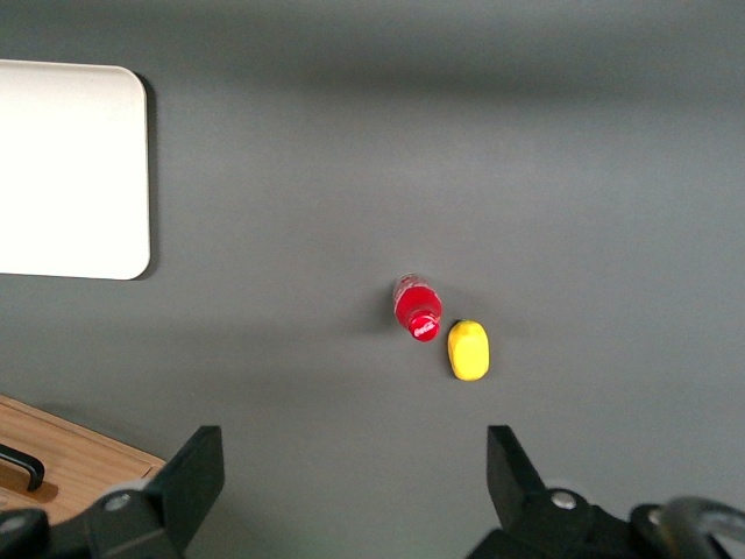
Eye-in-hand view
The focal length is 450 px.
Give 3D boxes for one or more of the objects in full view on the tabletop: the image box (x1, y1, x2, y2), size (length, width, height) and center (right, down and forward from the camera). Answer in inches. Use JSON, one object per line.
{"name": "red bottle", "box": [393, 274, 442, 342], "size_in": [1.7, 1.6, 7.3], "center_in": [1.9, 0.9, 19.9]}
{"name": "yellow oval object", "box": [448, 320, 489, 381], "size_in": [2.9, 1.9, 1.7], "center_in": [4.9, 3.5, 23.0]}

